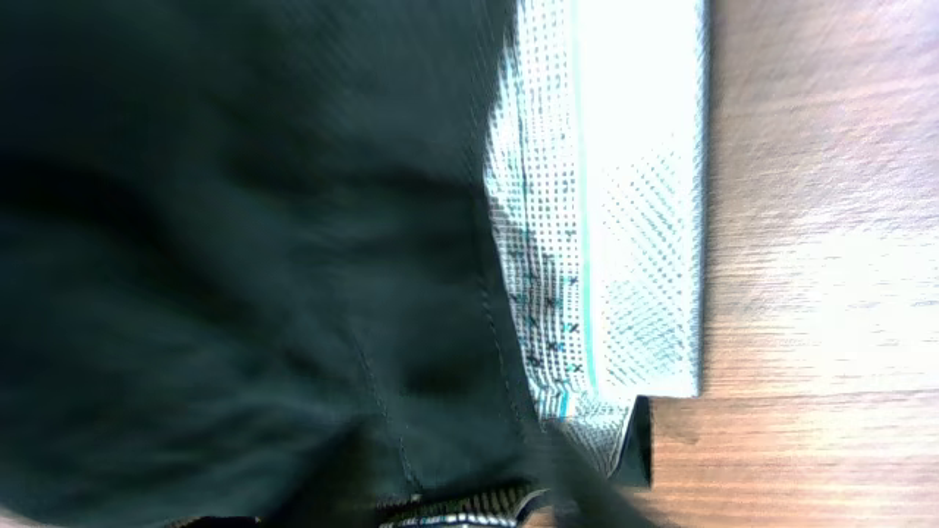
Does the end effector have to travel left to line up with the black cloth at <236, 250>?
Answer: Yep
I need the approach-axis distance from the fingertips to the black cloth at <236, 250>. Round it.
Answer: It's 0.06 m.
